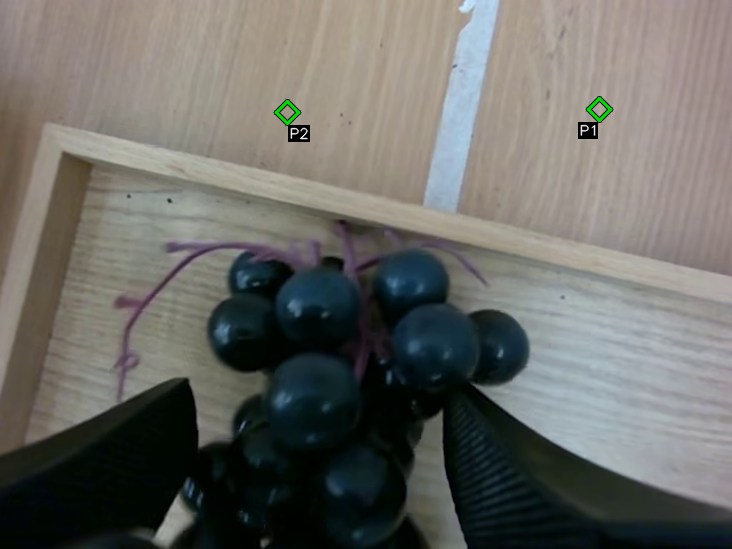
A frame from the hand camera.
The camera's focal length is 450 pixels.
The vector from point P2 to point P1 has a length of 11 cm.
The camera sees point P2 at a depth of 16 cm.
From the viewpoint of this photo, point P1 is 16 cm away.
